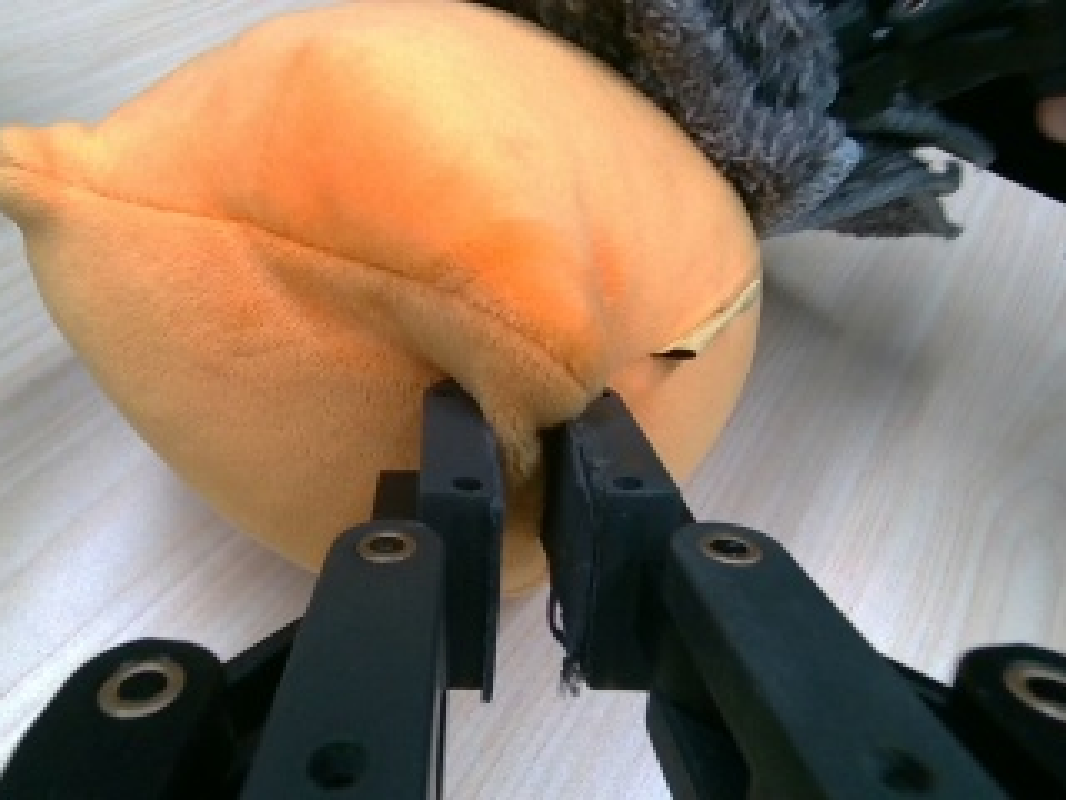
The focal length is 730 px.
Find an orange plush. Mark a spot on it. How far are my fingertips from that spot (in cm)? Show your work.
Where the fingertips would meet: at (514, 448), depth ≈ 11.4 cm
Orange plush: at (391, 208), depth ≈ 10.2 cm
Ahead = object depth − fingertip depth = 10.2 − 11.4 = -1.2 cm
Right of the fingertips ≈ -1.8 cm
Down from the fingertips ≈ -3.4 cm
Total distance = √(ahead² + right² + down²) = √((-1.2)² + (-1.8)² + (-3.4)²) = 4.0 cm
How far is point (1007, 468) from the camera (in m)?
0.212
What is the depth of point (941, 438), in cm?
21.6
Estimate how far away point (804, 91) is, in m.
0.141
